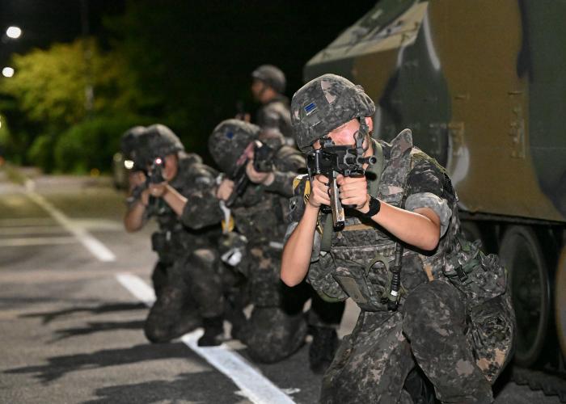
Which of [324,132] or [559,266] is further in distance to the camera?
[559,266]

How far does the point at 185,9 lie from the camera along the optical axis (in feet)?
115

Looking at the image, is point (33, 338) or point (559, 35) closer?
point (559, 35)

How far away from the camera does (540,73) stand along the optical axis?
5676 millimetres

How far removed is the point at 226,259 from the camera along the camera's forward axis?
7.78 metres

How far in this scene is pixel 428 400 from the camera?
5.12 m

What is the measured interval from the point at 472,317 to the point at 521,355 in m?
1.95

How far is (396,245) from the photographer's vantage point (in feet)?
15.7

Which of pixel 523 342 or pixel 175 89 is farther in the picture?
pixel 175 89

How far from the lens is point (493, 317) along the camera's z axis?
4957 millimetres

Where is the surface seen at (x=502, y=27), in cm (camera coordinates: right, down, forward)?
(117, -93, 611)

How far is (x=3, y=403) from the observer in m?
6.32

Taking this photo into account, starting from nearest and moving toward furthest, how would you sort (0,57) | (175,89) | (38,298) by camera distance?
(38,298), (175,89), (0,57)

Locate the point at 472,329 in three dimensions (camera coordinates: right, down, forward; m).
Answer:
(0.81, 0.55, 4.90)

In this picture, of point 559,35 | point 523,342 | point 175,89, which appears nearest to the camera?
point 559,35

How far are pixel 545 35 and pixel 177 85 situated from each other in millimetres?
31425

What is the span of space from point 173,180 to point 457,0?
8.90 ft

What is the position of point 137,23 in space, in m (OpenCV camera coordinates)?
(-5.12, -6.32, 40.38)

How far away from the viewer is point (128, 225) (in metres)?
8.38

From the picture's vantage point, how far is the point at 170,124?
38.3 m

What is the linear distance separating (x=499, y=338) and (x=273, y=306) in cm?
288

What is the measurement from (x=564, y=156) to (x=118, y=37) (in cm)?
6041

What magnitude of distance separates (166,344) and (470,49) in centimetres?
308
